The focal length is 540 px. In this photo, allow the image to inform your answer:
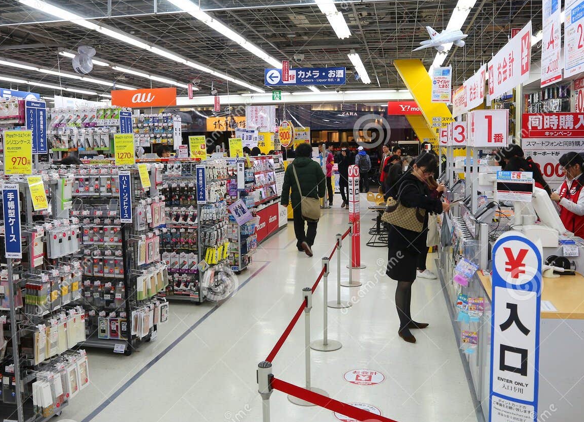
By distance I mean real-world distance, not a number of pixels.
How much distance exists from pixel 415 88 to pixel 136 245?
511 inches

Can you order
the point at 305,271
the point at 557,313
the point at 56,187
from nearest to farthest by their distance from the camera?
1. the point at 557,313
2. the point at 56,187
3. the point at 305,271

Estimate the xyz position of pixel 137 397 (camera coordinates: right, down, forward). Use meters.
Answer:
(-1.19, 1.43, 4.09)

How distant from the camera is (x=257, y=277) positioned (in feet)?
25.0

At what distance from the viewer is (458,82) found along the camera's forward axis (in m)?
26.8

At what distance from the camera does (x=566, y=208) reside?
5826 millimetres

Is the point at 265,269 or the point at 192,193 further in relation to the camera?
the point at 265,269

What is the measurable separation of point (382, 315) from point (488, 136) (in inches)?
87.4

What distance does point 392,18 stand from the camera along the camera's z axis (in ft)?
43.6

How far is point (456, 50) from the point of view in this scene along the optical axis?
17.0m

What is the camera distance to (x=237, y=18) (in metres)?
12.8

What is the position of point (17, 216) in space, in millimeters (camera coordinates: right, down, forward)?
(-1719, 34, 3367)

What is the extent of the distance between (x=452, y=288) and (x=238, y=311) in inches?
95.0

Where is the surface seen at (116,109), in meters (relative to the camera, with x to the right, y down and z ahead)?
(-2.39, -1.39, 7.36)

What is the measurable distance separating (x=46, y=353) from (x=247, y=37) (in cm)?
1322

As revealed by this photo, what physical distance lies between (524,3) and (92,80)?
17048 millimetres

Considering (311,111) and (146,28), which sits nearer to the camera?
(146,28)

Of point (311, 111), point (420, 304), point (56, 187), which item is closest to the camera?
point (56, 187)

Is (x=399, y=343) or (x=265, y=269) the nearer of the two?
(x=399, y=343)

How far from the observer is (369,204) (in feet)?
51.8

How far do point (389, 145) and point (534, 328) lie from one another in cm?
2315

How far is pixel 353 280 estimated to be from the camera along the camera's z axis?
735 centimetres

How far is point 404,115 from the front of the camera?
23.9m
